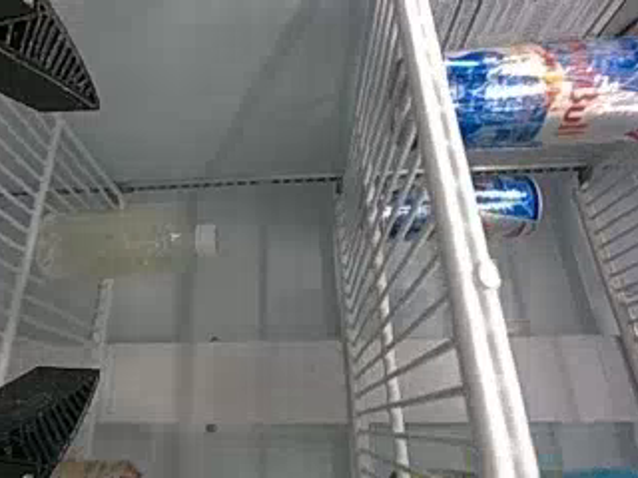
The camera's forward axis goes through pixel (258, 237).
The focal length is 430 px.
Prompt: Find the bottle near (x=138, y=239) in the camera frame (x right, y down, z forward) and report its coordinates in centimetres.
Response: -9.9, 0.2, 35.8

